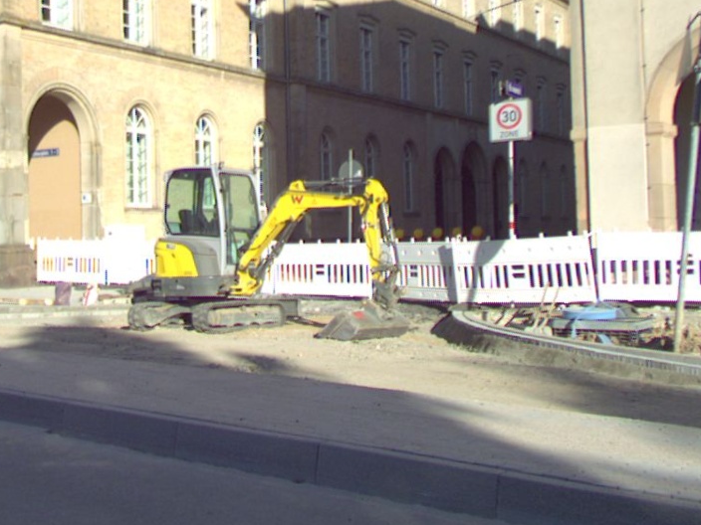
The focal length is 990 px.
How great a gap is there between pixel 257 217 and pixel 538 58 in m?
41.2

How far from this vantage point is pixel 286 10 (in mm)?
31823

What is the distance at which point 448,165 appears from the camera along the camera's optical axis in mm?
43413

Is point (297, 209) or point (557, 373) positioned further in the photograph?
point (297, 209)

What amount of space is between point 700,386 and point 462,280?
6.73m

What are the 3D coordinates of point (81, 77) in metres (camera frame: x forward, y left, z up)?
(23.24, 6.46, 4.37)

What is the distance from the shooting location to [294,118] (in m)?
31.9

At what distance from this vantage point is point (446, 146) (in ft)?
141

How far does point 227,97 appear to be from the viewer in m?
29.0

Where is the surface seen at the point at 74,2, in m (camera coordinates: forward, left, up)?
(23.23, 6.64, 6.18)

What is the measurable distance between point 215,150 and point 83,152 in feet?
18.0

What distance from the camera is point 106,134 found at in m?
24.2

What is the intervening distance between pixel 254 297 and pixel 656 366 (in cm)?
581

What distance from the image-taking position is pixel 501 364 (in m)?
11.0

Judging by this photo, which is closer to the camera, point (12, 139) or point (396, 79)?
point (12, 139)

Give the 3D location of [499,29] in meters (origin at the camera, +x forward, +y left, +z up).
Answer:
(48.64, -6.68, 10.60)

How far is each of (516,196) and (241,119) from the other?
23.1 m

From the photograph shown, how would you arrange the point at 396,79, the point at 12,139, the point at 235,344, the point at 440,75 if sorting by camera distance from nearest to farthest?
the point at 235,344 < the point at 12,139 < the point at 396,79 < the point at 440,75

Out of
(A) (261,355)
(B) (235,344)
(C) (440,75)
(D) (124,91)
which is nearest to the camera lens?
(A) (261,355)

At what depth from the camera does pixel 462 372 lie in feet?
33.8

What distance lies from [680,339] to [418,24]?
30645 mm

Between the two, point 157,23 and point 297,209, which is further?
point 157,23

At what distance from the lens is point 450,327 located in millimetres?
15298
